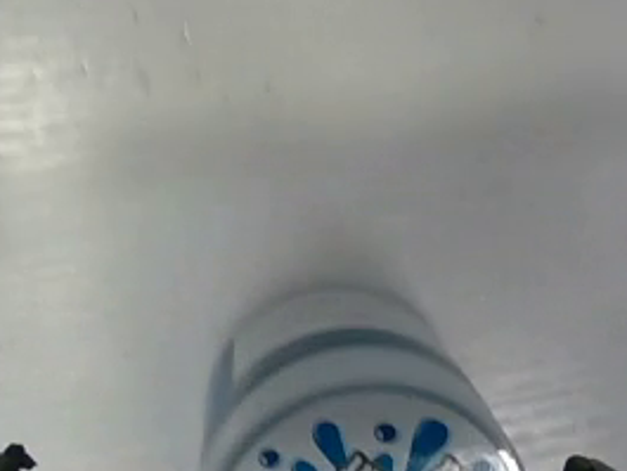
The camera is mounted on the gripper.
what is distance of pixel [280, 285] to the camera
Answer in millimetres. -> about 231 millimetres
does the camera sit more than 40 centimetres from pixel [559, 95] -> nope
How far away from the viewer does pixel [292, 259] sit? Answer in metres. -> about 0.230 metres
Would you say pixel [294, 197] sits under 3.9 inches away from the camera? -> nope
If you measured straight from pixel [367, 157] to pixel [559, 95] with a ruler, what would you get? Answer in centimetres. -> about 4.8 centimetres
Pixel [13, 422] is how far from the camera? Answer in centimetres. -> about 23.1 centimetres
